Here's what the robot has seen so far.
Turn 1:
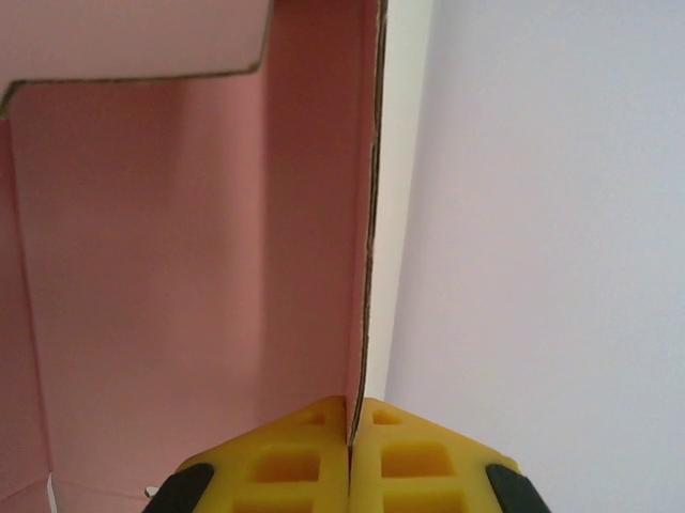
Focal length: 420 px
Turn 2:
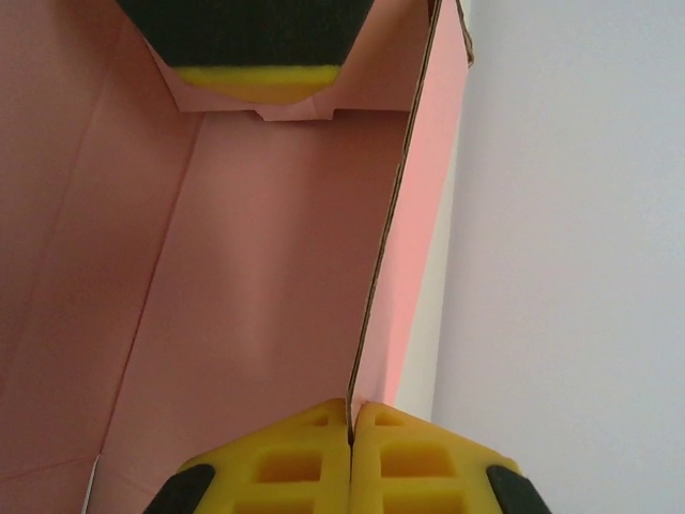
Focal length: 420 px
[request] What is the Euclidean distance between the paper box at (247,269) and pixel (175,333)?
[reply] 1.6 inches
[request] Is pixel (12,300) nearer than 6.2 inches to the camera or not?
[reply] yes
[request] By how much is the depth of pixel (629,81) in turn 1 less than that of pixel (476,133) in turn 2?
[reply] 4.7 inches
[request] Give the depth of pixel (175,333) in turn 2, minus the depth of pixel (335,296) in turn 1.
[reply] 2.7 inches
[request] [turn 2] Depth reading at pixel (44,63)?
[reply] 4.5 inches
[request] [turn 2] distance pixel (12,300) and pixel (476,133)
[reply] 20.2 inches
